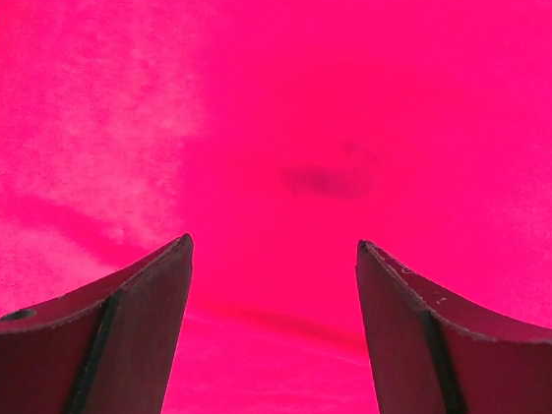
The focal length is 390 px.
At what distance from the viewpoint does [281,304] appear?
25.9 cm

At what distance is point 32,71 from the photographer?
199 millimetres

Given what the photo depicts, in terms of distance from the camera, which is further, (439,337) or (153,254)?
(153,254)

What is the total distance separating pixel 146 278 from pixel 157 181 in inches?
5.09

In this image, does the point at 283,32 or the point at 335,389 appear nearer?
the point at 283,32

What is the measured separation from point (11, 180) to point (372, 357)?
0.696 feet

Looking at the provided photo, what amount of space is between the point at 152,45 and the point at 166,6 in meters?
0.02

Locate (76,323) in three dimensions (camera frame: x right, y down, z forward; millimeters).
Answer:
(-37, 22, 72)

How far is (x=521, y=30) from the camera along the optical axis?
208 millimetres

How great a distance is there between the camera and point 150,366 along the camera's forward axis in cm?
10.8

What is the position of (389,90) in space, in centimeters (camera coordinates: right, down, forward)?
(6.4, -6.6, 21.5)

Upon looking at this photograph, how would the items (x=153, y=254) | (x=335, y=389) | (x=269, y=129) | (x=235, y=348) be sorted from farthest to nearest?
(x=335, y=389) > (x=235, y=348) > (x=269, y=129) > (x=153, y=254)

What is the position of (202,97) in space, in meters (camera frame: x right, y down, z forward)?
(-0.040, -0.059, 0.210)

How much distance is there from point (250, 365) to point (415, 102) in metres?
0.21

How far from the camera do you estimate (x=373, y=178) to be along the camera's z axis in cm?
23.3

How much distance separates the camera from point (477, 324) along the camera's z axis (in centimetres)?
7.1

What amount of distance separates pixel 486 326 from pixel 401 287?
0.092 feet

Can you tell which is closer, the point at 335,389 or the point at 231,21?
the point at 231,21

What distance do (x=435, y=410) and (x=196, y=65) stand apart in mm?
189

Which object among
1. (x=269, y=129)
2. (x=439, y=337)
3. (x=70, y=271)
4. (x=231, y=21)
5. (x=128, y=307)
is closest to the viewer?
(x=439, y=337)

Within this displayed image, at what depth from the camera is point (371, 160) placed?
22.9cm

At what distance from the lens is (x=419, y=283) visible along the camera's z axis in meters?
0.10

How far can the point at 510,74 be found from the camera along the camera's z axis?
0.708ft
